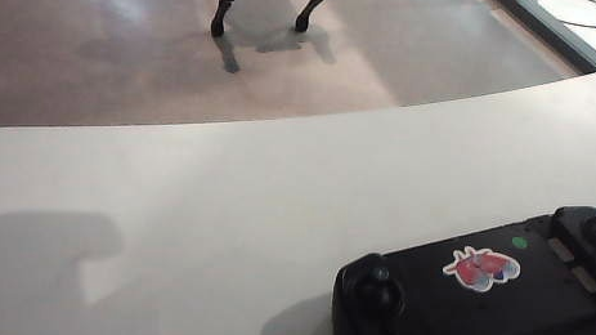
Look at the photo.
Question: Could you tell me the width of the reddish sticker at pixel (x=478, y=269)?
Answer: 3.6 centimetres

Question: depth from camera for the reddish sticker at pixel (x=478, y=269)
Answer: 37.4 centimetres

